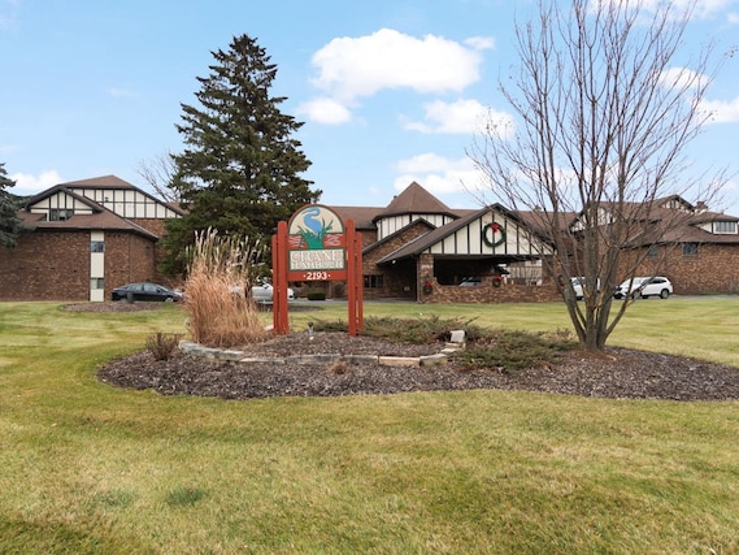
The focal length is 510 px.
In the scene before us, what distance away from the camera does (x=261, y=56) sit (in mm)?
25154

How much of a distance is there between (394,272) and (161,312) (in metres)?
18.8

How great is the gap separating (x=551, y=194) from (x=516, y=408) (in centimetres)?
315

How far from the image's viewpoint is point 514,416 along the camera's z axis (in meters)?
4.48

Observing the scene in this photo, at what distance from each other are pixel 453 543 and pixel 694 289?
4121 cm

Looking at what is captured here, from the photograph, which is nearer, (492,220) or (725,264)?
(492,220)

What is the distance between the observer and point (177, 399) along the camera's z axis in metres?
5.22

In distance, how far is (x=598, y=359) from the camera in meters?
6.52

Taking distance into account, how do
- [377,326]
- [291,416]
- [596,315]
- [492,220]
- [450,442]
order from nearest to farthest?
[450,442] → [291,416] → [596,315] → [377,326] → [492,220]

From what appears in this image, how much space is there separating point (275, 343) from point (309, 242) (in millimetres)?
1946

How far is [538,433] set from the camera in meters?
4.03

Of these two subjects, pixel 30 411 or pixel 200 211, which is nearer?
pixel 30 411

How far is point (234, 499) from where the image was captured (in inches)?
117

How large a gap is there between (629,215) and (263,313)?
612 cm

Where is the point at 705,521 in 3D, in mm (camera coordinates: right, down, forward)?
(1745, 1267, 2646)

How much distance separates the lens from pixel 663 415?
14.9 feet

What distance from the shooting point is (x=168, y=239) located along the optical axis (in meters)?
24.0

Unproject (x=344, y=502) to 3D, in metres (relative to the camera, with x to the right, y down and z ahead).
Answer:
(-0.14, 1.29, 2.92)

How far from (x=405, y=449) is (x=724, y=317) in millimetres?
16855

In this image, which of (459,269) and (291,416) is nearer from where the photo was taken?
(291,416)

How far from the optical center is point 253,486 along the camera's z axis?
3.14 m

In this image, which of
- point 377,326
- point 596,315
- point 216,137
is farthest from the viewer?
point 216,137

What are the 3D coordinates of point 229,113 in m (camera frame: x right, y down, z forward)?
(-6.68, -7.78, 24.11)
